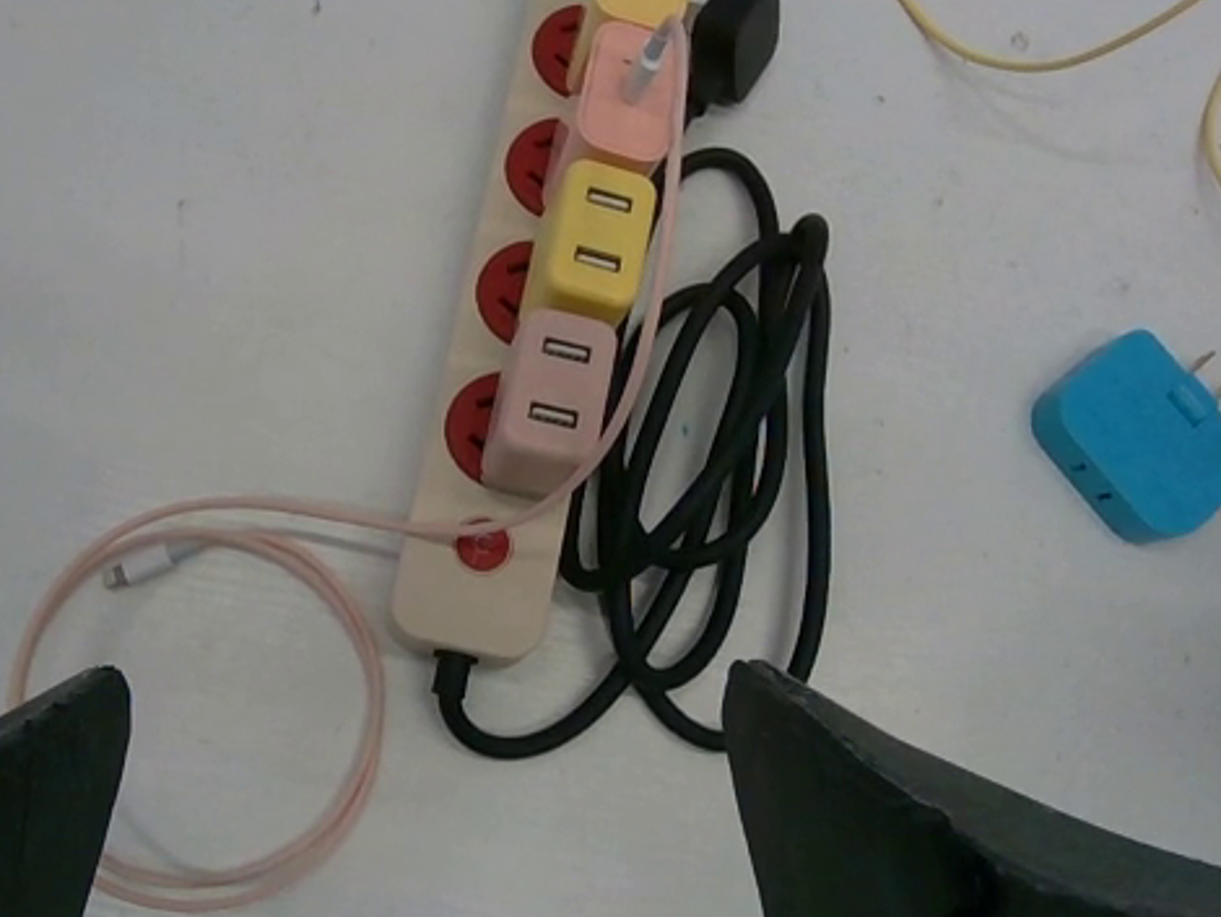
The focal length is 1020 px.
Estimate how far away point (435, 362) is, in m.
0.333
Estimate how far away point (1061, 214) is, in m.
0.372
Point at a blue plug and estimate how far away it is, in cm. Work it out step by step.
Location: (1128, 424)
Opposite edges: (1084, 360), (1220, 507)
Size in pixels = √((1220 − 1084)² + (507 − 360)²) = 200 px
Actual size ≈ 6.6 cm
Depth = focal length × actual size ÷ size in pixels = 1020 × 6.6 ÷ 200 = 33.7 cm
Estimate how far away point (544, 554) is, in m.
0.293
